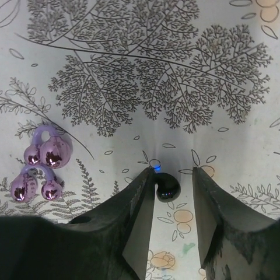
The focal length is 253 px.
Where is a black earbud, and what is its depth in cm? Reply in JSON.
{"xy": [167, 186], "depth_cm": 15.7}
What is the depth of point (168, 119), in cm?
14.4
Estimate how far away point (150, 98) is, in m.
0.140
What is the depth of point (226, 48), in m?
0.126
